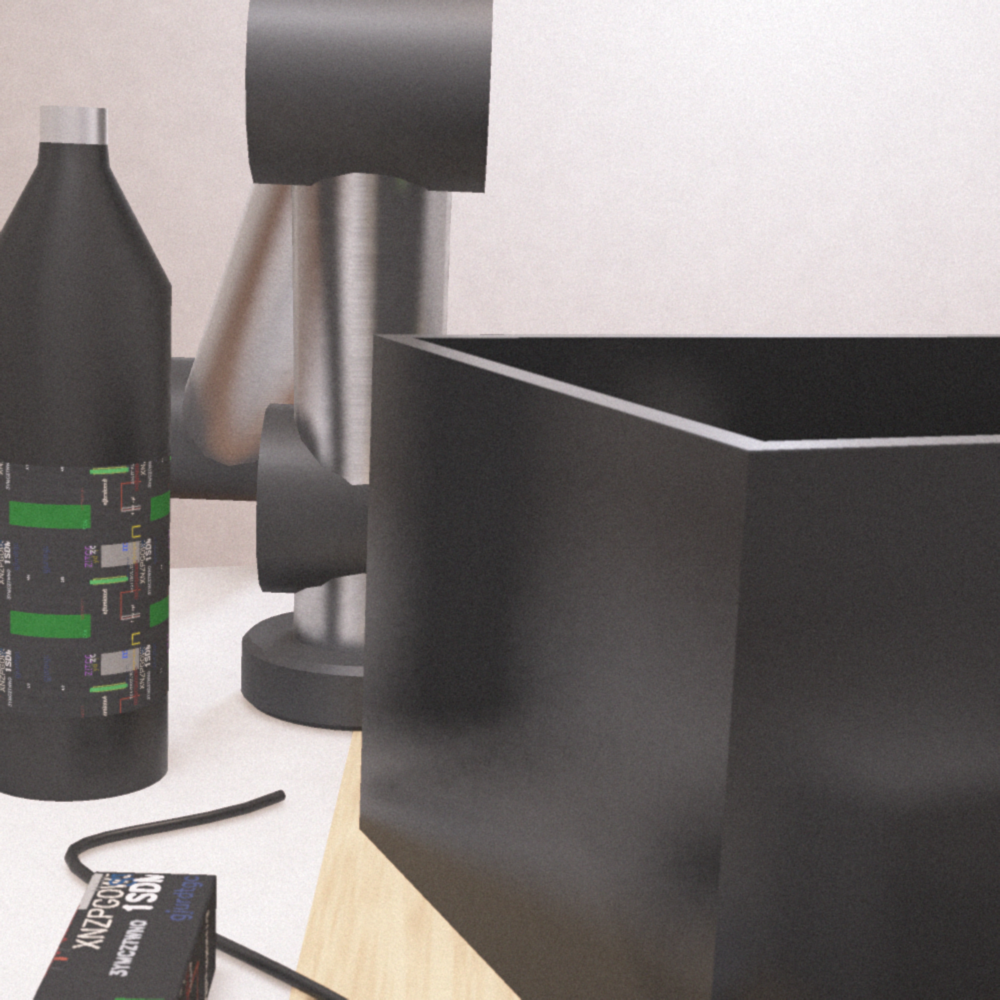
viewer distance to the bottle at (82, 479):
0.79 m.
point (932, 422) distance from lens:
0.87 m.
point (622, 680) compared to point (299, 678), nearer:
Point (622, 680).
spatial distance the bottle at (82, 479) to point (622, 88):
3.46 m.
